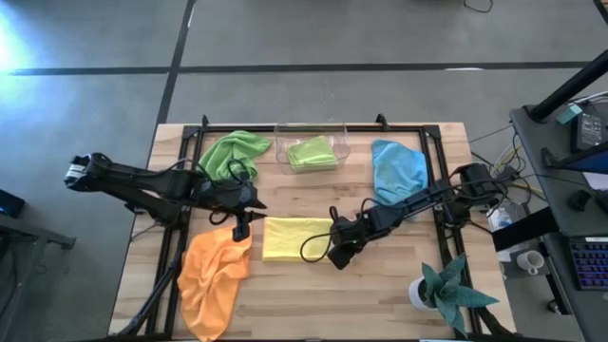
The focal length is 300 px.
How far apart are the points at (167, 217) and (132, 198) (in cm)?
11.7
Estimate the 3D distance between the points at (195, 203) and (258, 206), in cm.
21.1
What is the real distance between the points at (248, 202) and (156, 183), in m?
0.208
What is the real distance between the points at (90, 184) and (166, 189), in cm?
19.1
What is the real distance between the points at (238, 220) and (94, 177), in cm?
33.3
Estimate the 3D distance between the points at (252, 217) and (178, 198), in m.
0.189
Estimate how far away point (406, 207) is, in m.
0.734
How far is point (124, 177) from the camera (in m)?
0.668
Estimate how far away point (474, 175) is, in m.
0.673
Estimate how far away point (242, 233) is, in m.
0.736
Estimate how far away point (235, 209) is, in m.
0.746
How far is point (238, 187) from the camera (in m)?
0.755
